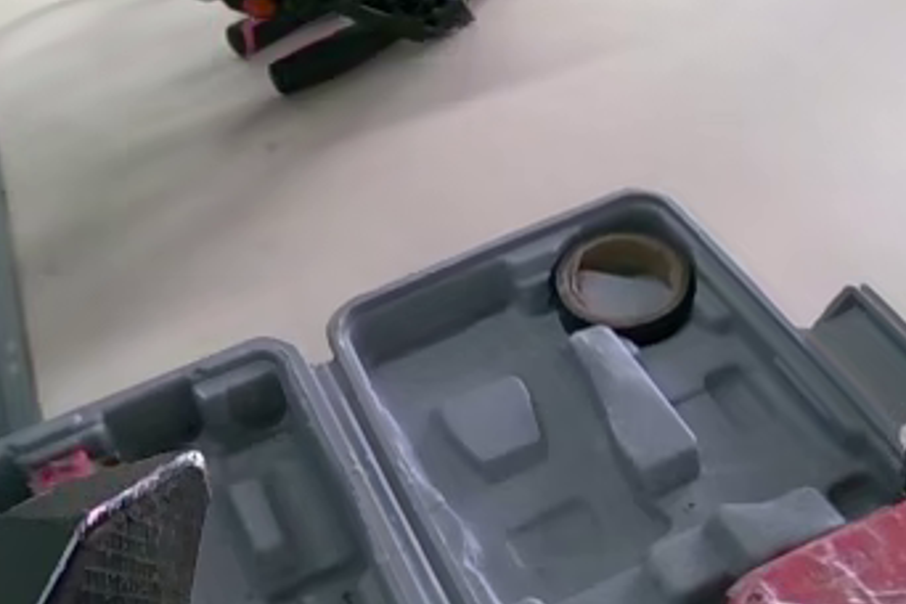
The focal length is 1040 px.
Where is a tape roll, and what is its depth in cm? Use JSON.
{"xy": [629, 282], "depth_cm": 32.4}
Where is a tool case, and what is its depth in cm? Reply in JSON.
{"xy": [475, 541], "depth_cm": 27.8}
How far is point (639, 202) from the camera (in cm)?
33.2
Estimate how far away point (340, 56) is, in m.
0.42
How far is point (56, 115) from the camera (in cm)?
43.0
